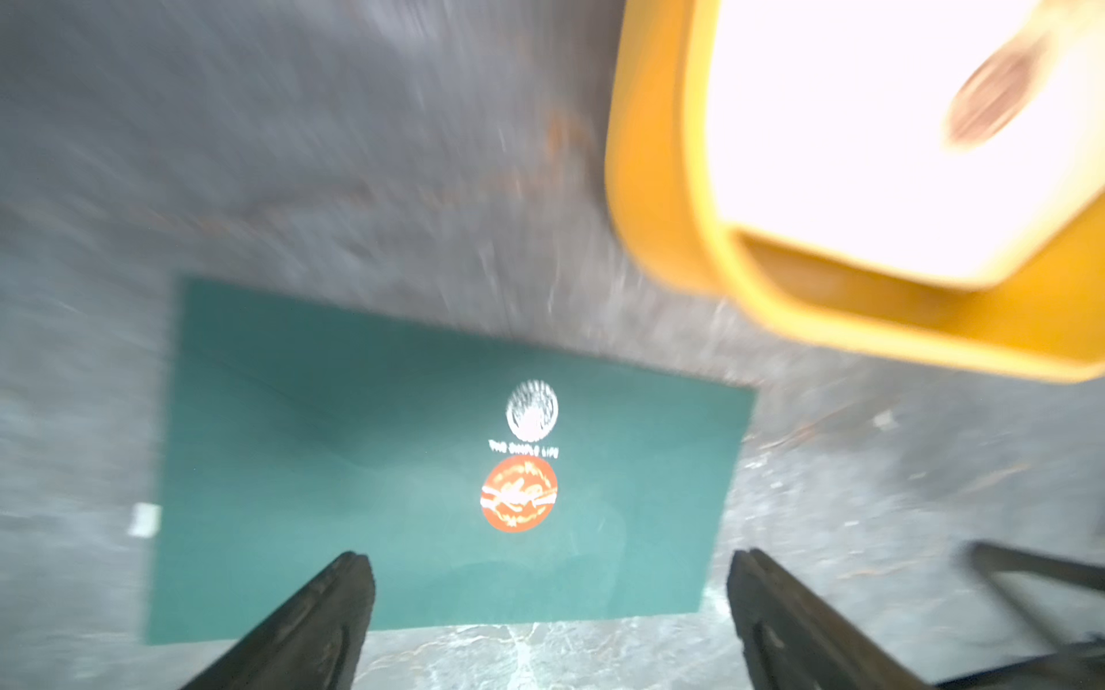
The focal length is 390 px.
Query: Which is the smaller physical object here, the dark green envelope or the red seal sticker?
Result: The red seal sticker
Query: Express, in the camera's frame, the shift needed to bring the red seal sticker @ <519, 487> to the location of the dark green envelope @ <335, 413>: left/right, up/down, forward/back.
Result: Left: 59 mm / up: 32 mm / back: 26 mm
